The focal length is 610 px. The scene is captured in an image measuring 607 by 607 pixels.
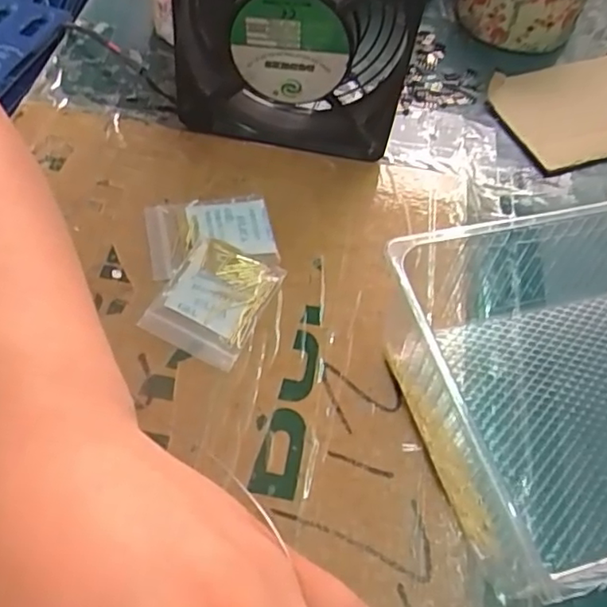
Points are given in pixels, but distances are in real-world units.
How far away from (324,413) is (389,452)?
31mm

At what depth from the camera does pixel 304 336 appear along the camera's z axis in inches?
11.05

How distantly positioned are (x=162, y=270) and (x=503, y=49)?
11.32 inches

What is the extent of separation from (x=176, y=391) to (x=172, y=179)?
0.12m

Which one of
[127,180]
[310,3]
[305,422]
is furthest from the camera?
[127,180]

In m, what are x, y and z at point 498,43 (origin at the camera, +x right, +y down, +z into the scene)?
(0.133, -0.178, 0.420)

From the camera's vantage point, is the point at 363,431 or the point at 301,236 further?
the point at 301,236

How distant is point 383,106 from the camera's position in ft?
1.08

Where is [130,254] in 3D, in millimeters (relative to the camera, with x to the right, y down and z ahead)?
(-85, -24, 296)

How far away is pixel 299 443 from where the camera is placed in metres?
0.25

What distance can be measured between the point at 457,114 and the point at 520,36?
8.5 centimetres

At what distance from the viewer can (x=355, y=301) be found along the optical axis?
0.29 m

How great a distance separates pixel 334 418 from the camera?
0.851 feet

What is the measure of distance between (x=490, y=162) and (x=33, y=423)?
291 millimetres

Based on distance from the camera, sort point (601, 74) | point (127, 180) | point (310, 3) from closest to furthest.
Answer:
point (310, 3), point (127, 180), point (601, 74)

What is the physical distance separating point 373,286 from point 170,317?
9.8 cm

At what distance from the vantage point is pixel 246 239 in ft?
1.00

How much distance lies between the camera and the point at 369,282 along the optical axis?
30.0 centimetres

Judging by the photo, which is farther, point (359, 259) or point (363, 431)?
point (359, 259)

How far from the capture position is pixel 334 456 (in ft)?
0.82

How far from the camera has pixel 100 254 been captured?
0.30 m

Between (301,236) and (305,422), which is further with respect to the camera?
(301,236)

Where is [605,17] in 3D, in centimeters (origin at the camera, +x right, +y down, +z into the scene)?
(22.1, -21.0, 45.5)
